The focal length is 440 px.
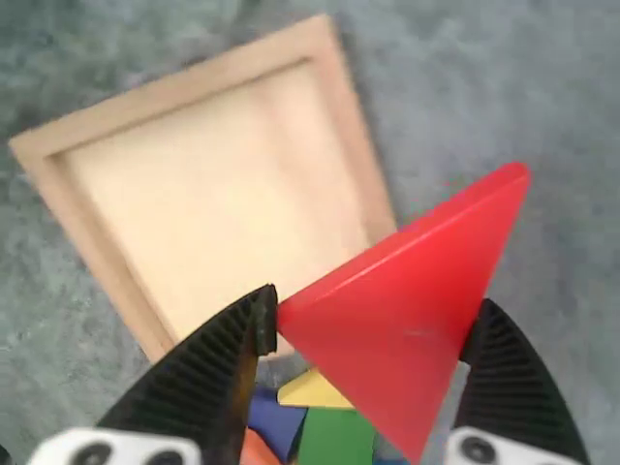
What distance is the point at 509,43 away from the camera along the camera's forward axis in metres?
0.157

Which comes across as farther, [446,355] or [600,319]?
[600,319]

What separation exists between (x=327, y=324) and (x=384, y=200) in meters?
0.079

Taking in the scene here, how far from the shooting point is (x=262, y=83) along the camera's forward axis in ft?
0.532

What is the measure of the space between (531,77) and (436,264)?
0.324 ft

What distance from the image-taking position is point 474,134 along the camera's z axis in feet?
0.557

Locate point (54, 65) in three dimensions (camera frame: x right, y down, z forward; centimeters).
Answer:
(-8.9, -5.8, 15.7)

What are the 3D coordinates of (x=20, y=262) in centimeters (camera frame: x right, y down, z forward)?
(-12.1, 1.5, 18.9)

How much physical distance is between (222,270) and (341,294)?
0.308 ft

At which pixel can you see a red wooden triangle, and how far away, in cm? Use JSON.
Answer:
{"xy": [407, 291], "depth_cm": 10.9}

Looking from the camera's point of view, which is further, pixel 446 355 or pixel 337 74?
pixel 337 74

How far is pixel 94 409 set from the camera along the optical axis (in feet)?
0.740

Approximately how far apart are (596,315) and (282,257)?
0.491 ft

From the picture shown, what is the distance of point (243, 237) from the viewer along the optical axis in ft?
0.605

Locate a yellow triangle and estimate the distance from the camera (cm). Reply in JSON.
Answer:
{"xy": [310, 390], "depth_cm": 21.3}

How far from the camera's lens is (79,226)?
181 millimetres

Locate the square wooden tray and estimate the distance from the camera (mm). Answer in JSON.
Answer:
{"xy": [204, 193], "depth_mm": 177}

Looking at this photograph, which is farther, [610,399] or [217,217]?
[610,399]

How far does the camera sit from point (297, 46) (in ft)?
0.492

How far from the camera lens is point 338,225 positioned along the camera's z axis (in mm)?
184
